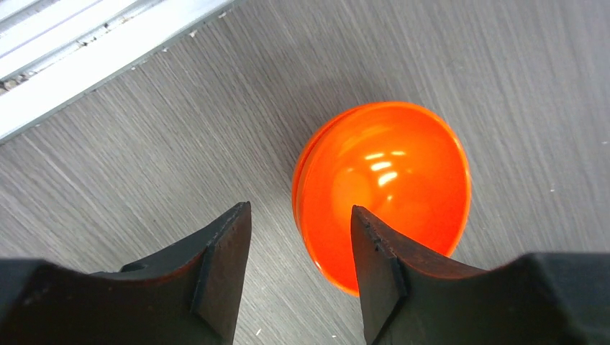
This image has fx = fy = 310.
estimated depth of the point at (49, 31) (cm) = 18.9
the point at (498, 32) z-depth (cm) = 25.6
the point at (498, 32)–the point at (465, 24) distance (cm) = 3.4
